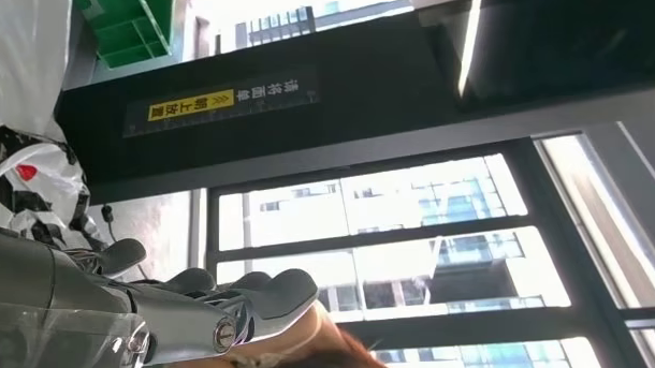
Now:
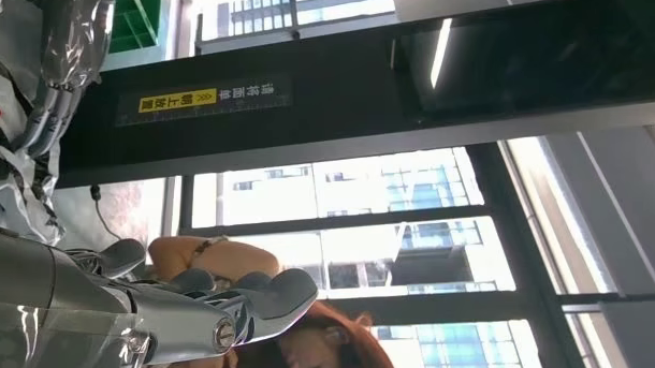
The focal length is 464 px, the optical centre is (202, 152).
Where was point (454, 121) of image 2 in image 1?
[510, 109]
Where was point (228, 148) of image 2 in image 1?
[247, 154]
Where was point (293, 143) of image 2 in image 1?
[322, 144]
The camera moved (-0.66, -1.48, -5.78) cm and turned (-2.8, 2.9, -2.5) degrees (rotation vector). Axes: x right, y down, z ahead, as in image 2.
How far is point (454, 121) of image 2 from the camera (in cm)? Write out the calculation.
In image 1: (510, 109)
Lens distortion: small
Without the rotation = (510, 109) rotated by (2.8, -2.9, 2.5) degrees = (481, 100)
Disparity in x = 481 - 454 = 27 px
Pixels from centre = 481 - 202 = 279 px
Depth = (focal length · move right - pixels from centre · move ahead) / disparity = (464 · (-0.66) - 279 · (-5.78)) / 27 = (-306.24 - (-1612.62)) / 27 = 1306.38 / 27 = 48.4 cm
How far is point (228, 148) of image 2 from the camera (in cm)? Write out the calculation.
In image 1: (247, 154)
Lens distortion: small
Without the rotation = (247, 154) rotated by (2.8, -2.9, 2.5) degrees = (224, 133)
Disparity in y = 133 - 148 = -15 px
Pixels from centre = 133 - 152 = -19 px
Depth = (focal length · move down - pixels from centre · move ahead) / disparity = (464 · (-1.48) - (-19) · (-5.78)) / (-15) = (-686.72 - 109.82) / (-15) = -796.54 / (-15) = 53.1 cm
